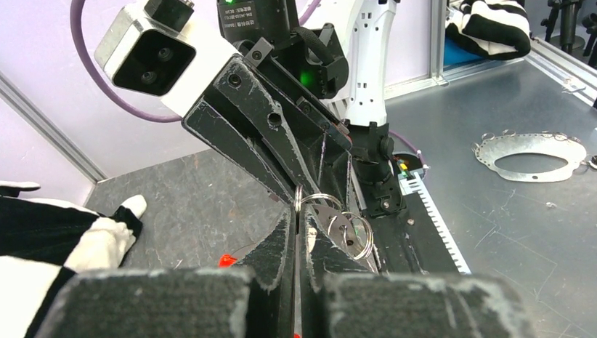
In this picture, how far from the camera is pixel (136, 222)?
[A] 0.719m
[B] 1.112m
A
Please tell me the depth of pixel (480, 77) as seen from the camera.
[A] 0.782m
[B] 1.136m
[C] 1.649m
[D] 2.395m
A
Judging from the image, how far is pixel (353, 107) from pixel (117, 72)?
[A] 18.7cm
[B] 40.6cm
B
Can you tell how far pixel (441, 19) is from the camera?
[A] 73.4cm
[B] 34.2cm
A
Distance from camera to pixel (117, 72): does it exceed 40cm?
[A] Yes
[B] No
B
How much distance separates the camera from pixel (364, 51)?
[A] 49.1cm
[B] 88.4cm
A
